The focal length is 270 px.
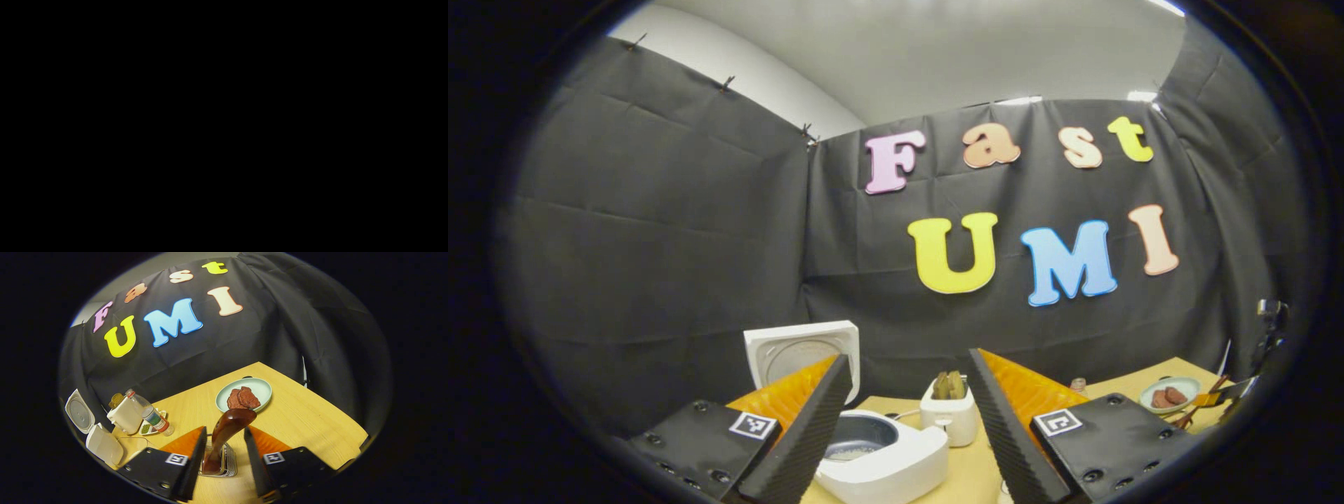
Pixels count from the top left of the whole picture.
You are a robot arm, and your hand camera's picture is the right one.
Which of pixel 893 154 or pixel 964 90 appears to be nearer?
pixel 893 154

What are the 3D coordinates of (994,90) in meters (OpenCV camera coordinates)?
(0.990, -1.869, 2.113)

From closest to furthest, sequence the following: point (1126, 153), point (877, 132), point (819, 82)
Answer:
point (1126, 153), point (877, 132), point (819, 82)

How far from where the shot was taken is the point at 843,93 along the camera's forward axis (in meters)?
2.395

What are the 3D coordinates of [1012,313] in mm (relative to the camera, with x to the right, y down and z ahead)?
(408, 258, 862)

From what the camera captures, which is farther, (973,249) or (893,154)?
(893,154)

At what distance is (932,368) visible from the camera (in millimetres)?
932

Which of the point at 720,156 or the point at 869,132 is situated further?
the point at 869,132

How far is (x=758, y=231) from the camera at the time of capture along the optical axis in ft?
3.349

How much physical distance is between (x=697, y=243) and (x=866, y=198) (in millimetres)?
753

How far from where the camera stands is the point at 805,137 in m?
1.356

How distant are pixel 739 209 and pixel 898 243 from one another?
675 millimetres

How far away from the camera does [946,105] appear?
247.8 centimetres

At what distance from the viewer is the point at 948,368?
2.985 feet

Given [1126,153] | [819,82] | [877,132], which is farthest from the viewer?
[819,82]

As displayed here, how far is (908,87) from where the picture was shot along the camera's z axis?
2.264 m

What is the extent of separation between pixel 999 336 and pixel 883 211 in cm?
74.9

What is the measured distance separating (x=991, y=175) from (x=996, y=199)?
123 millimetres

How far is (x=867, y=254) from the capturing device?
1.121 meters

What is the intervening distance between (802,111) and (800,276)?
1846 mm

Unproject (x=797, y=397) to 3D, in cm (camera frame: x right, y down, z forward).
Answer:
(-4.5, 7.5, 9.8)

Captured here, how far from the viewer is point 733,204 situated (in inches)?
35.62

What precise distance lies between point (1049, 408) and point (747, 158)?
1271mm
